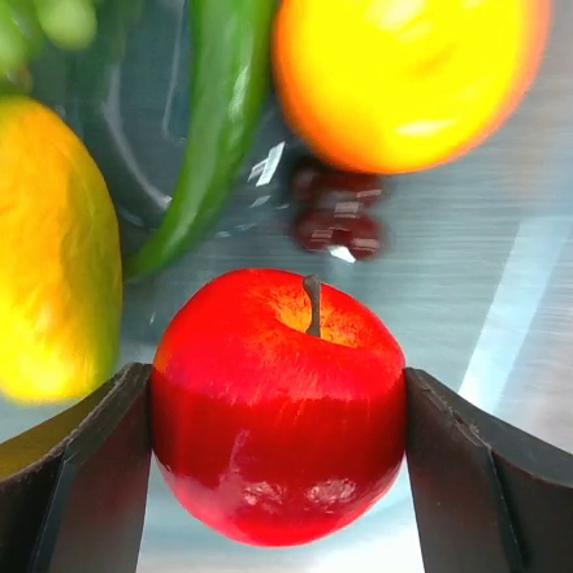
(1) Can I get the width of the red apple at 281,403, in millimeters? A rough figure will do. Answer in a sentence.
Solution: The real-world width of the red apple at 281,403 is close to 64 mm.
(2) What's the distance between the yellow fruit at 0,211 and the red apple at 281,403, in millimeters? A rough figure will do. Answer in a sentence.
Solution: A string stretched from the yellow fruit at 0,211 to the red apple at 281,403 would measure 111 mm.
